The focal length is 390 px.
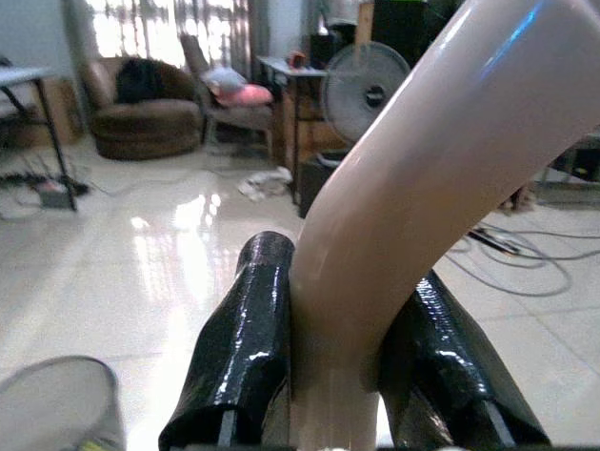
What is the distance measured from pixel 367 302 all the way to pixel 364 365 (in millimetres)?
16

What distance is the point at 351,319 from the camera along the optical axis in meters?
0.065

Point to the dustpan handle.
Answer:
(413, 207)

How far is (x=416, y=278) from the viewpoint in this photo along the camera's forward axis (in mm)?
63

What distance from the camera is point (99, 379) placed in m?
0.728

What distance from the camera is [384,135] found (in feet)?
0.199

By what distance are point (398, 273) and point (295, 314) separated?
22 mm

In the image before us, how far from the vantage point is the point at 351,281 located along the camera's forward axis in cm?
6.2

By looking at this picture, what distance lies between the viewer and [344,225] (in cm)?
6.1

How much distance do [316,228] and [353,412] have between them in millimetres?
41

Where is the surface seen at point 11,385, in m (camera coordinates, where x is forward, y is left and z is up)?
(0.685, 0.514, -0.285)

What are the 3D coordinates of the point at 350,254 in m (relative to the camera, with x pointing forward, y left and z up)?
(0.061, -0.008, -0.005)

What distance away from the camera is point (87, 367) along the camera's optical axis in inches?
28.70

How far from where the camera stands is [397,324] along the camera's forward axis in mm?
66
